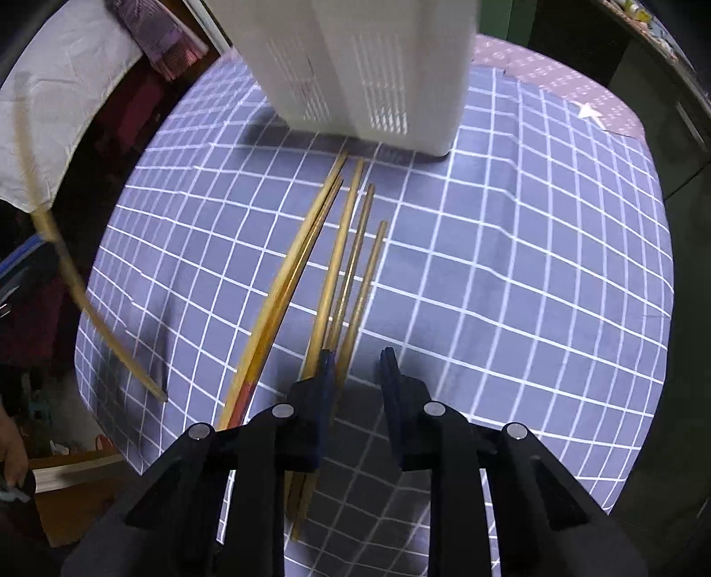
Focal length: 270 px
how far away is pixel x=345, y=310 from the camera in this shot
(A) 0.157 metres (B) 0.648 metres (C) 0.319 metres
A

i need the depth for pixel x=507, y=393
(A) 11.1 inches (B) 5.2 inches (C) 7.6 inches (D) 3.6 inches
B

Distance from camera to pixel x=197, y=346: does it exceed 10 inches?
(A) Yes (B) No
B

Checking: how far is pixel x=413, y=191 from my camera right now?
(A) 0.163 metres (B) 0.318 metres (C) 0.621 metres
A

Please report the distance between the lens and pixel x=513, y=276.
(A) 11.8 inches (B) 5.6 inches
B

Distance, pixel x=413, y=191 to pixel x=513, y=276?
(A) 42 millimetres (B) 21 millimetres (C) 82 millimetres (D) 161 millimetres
C

